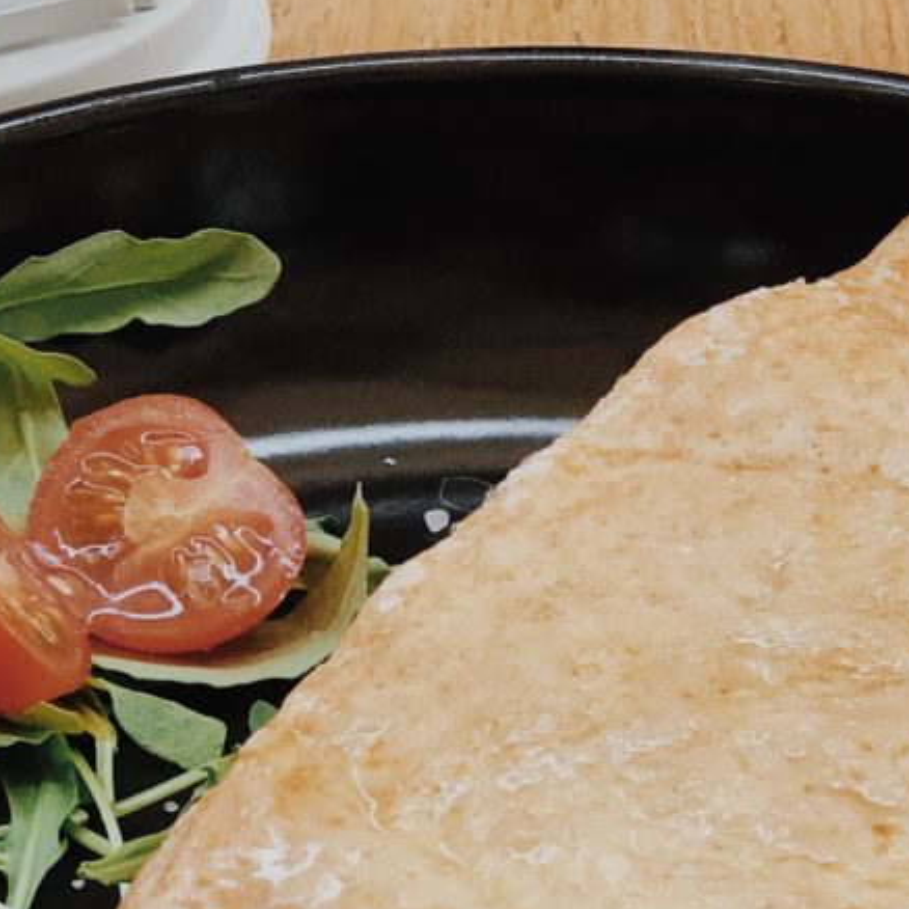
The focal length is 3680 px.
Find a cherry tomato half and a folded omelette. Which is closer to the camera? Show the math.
Cherry tomato half: at (164, 526), depth ~ 47.2 cm
Folded omelette: at (785, 876), depth ~ 39.4 cm
Compare the depths: 39.4 < 47.2
Answer: folded omelette
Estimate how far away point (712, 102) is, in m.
0.508
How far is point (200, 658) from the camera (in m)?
0.472
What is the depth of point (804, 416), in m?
0.459
